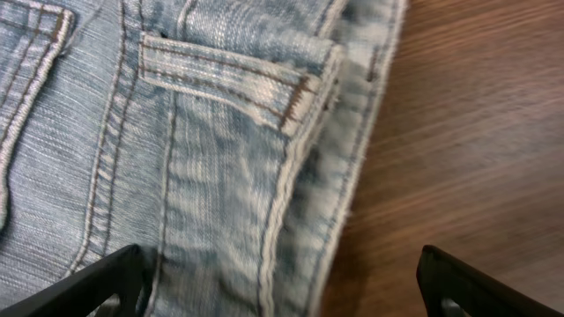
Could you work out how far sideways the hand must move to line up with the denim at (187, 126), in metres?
0.035 left
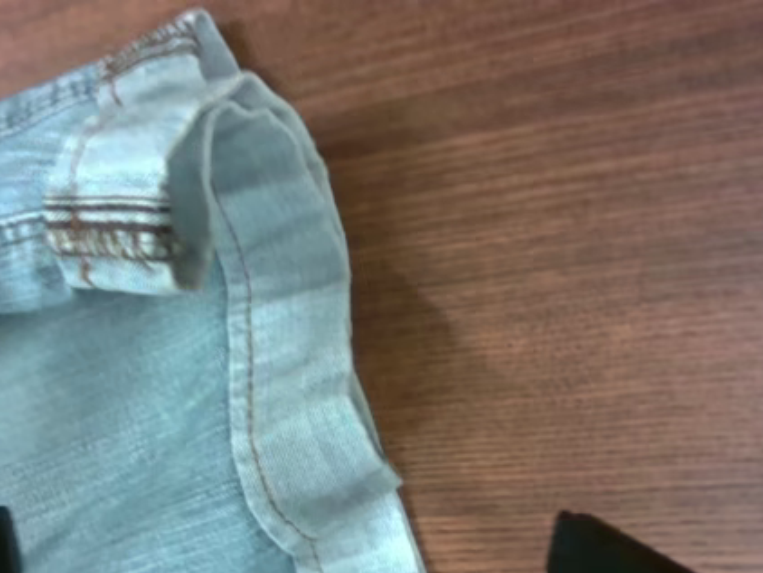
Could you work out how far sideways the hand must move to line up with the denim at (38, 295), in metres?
0.077 left
